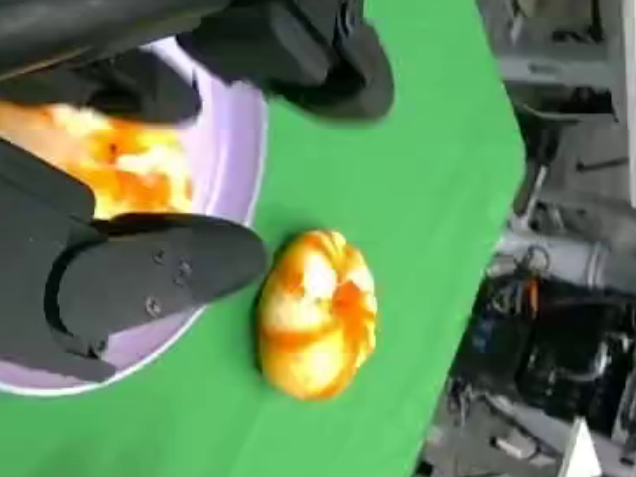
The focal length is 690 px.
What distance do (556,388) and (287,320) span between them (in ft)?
9.02

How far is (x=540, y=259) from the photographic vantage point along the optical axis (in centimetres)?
255.1

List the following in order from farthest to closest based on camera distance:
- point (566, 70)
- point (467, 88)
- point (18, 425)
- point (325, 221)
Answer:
point (566, 70) > point (467, 88) > point (325, 221) > point (18, 425)

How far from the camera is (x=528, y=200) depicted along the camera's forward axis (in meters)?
3.18

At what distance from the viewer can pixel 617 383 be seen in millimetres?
3018

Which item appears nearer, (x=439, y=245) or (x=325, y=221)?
(x=325, y=221)

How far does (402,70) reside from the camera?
522 millimetres

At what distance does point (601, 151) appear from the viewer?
357.9 cm

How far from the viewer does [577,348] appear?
2.80 meters

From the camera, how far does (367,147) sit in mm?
502

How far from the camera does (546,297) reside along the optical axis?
2.89 m

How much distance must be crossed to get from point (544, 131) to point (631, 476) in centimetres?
157.6

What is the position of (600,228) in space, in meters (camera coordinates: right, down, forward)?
(1.063, -0.045, 2.708)

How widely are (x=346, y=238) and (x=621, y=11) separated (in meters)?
0.68

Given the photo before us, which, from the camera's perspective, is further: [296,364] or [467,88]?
[467,88]

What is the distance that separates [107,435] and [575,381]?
2808mm

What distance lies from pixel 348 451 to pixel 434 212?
8.54 inches

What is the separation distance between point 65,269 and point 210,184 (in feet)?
0.84

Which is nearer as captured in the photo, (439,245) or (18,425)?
(18,425)

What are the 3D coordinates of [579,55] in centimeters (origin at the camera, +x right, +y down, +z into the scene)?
(44.9, -32.0, 120.7)

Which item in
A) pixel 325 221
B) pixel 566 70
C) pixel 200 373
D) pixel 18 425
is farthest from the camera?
pixel 566 70

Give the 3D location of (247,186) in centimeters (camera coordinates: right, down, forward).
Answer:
(-3.7, -2.7, 35.3)

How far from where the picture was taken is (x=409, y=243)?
0.59 meters
